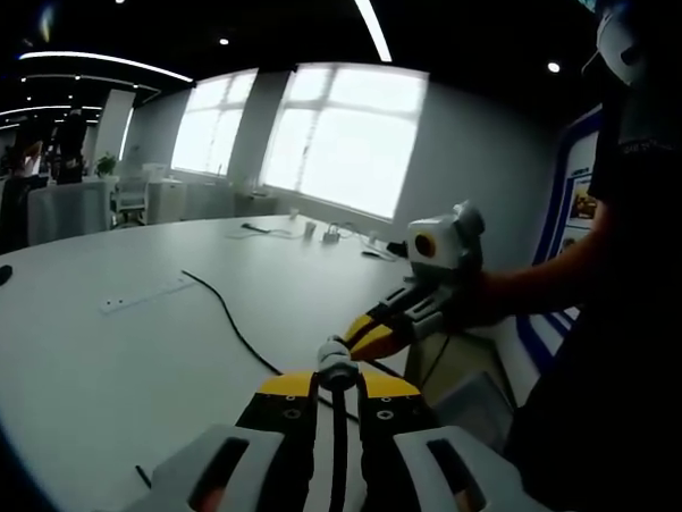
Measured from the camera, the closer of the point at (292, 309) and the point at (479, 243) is the point at (479, 243).
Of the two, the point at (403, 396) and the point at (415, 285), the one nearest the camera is the point at (403, 396).
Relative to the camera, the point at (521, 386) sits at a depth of 1353 mm.
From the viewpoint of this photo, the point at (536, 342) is 1395 mm away.
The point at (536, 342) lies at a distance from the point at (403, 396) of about 2160 mm.
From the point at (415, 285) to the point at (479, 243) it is 87 mm.
